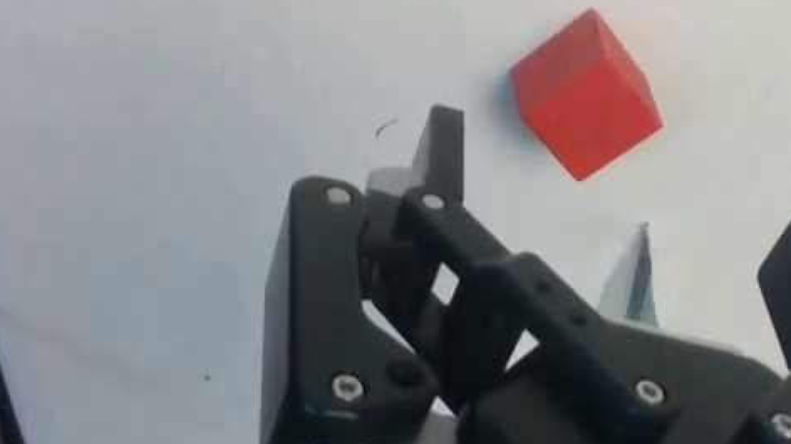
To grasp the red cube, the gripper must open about two inches.
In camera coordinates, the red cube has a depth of eighteen inches.
